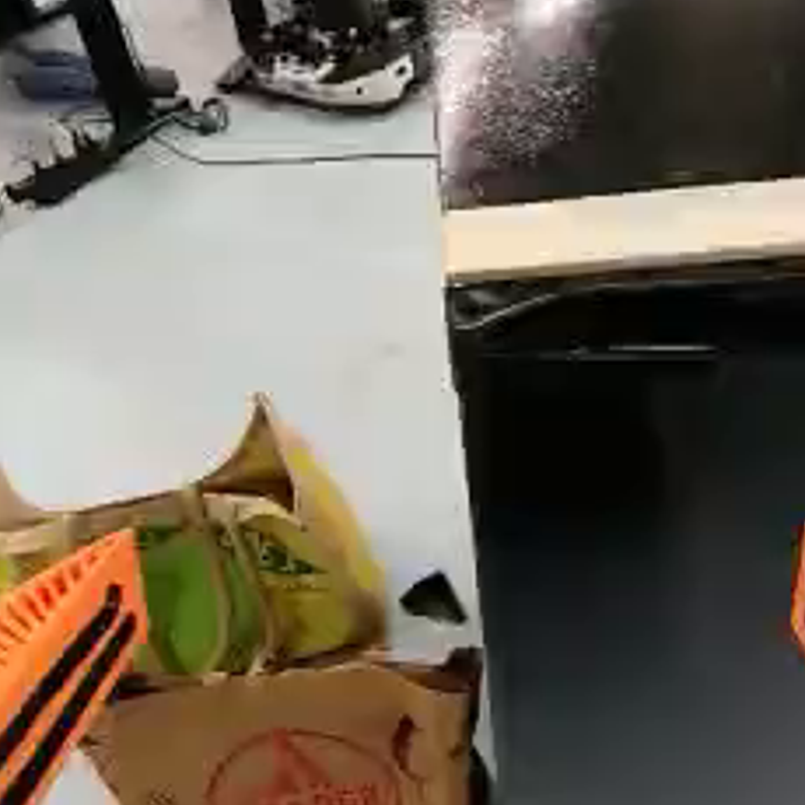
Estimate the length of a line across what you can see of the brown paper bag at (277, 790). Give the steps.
Physical size ≈ 32.3 cm
Edge pixels: (108, 784), (472, 798)
Apparent size = √((472 - 108)² + (798 - 784)²) = 364 px
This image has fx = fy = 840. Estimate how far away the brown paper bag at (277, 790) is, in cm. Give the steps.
Depth = focal length × physical size / apparent size = 840 × 32.3 / 364 = 74.5 cm
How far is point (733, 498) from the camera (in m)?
0.38
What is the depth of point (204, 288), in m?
1.68
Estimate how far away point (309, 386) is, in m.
1.45
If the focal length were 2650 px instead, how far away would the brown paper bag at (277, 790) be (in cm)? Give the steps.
Depth = focal length × physical size / apparent size = 2650 × 32.3 / 364 = 235.2 cm
